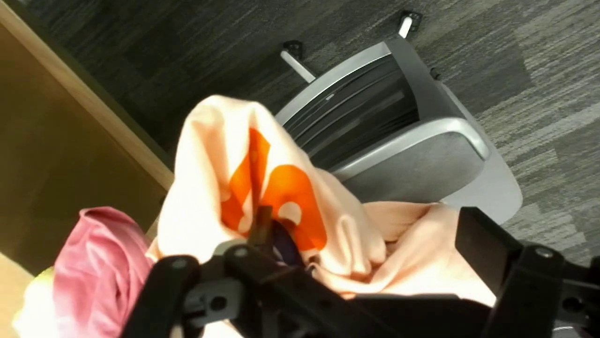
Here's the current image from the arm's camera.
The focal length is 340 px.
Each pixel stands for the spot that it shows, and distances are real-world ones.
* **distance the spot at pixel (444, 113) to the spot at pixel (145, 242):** 302 millimeters.
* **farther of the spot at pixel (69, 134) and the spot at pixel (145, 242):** The spot at pixel (69, 134).
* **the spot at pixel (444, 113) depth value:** 352 millimeters.
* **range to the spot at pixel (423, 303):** 93 millimeters.
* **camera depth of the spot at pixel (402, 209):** 201 millimeters.
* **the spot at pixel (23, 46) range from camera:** 522 millimeters.
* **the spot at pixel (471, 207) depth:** 153 millimeters.
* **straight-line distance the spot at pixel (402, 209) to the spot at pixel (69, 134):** 527 millimeters.
